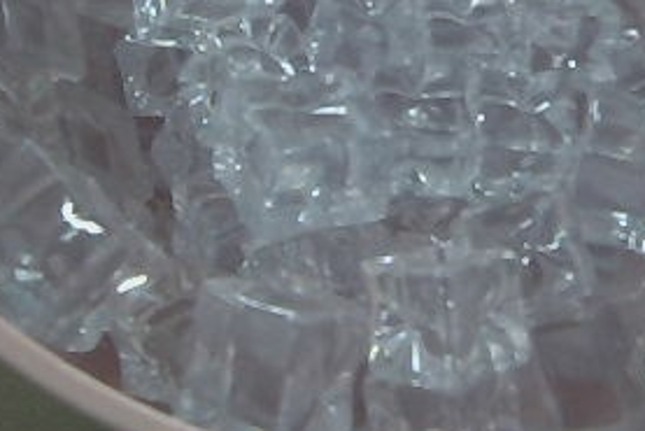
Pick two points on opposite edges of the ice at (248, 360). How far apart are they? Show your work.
Real size ~ 2.5 cm
Edges: (191, 349), (353, 381)
Size in the image = sqrt((353 - 191)**2 + (381 - 349)**2) = 165 px
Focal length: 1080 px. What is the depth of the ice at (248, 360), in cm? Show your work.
Distance = focal length * real size / size in the image = 1080 * 2.5 / 165 = 16.4 cm
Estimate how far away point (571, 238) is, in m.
0.18
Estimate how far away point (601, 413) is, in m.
0.17
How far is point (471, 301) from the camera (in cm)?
17.2
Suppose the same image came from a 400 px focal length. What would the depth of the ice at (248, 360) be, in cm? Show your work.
Distance = focal length * real size / size in the image = 400 * 2.5 / 165 = 6.1 cm
